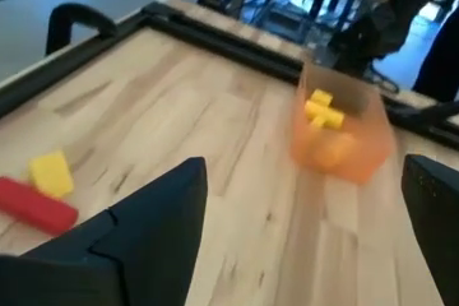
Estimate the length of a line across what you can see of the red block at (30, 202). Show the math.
Real size ≈ 2.7 cm
Edges: (21, 221), (36, 190)
Size in the image = √((36 - 21)² + (221 - 190)²) = 34 px
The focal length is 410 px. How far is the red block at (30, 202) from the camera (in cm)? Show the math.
Depth = focal length · real size / size in the image = 410 · 2.7 / 34 = 32.6 cm
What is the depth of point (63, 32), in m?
0.62
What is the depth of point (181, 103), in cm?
56.6
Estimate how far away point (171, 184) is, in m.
0.09
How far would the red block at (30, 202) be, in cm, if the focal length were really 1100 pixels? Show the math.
Depth = focal length · real size / size in the image = 1100 · 2.7 / 34 = 87.4 cm
